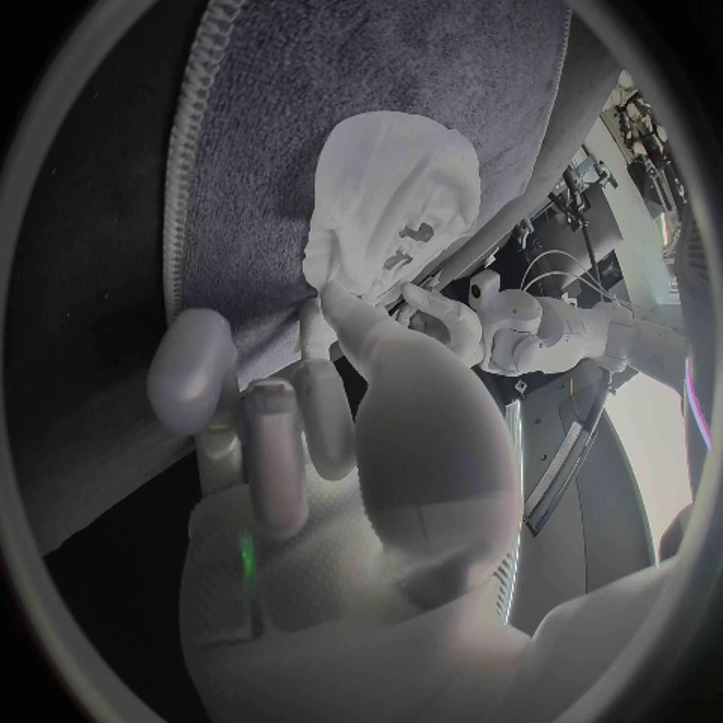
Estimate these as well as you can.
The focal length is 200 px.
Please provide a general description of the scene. A pale robotic hand in the foreground reaches towards a thin, whitish item with dark markings, which lies over a textured fabric with a stitched edge. A second robotic hand and arm are visible on the right, with assorted equipment and cables in the background. The view is framed by a dark circular border.
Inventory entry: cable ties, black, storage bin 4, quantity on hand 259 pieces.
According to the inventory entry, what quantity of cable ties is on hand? The quantity of cable ties on hand is 259 pieces.
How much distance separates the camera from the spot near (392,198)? 9.0 cm
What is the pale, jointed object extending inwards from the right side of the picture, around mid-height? A robotic arm with a hand
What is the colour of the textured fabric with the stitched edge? The textured fabric is a greyish purple.
